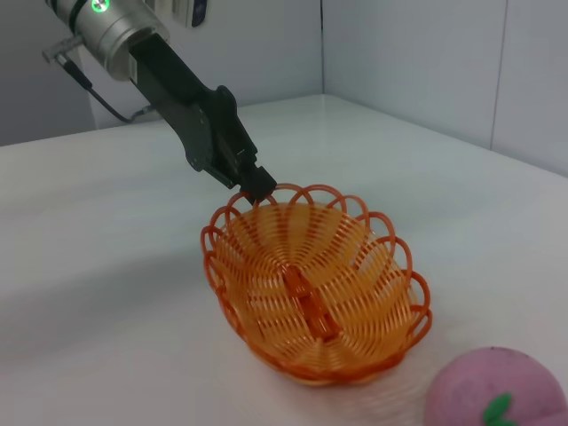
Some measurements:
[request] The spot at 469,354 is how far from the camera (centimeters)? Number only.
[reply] 25.5
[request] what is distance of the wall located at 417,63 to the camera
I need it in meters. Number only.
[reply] 0.742
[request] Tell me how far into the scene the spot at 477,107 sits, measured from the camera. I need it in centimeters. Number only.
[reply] 66.1
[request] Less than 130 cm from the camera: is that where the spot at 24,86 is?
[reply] yes
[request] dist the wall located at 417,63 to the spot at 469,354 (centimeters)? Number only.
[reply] 56.6
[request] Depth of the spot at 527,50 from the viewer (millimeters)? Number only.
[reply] 577
